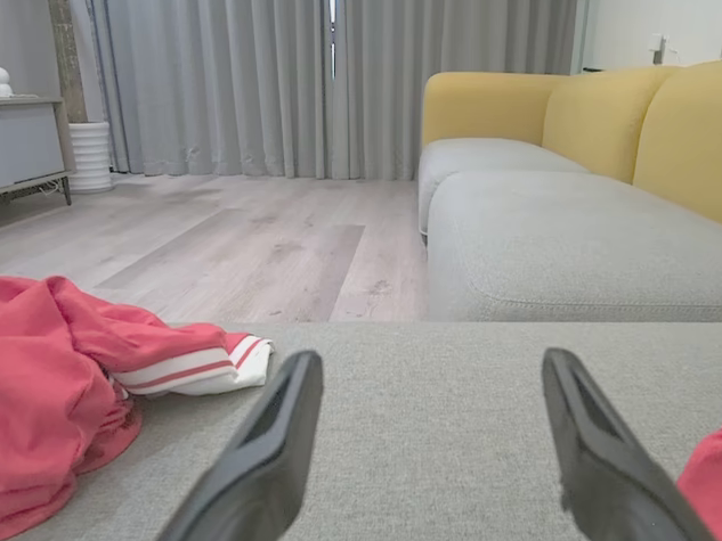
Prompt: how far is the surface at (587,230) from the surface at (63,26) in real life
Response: 3.10 m.

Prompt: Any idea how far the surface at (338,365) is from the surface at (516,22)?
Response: 3.64 m.

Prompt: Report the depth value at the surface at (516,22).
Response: 3.51 m.

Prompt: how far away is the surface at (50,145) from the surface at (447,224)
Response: 2.32 m.

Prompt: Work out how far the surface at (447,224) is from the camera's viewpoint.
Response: 1.13 m.

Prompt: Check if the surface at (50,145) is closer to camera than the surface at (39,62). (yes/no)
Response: Yes.

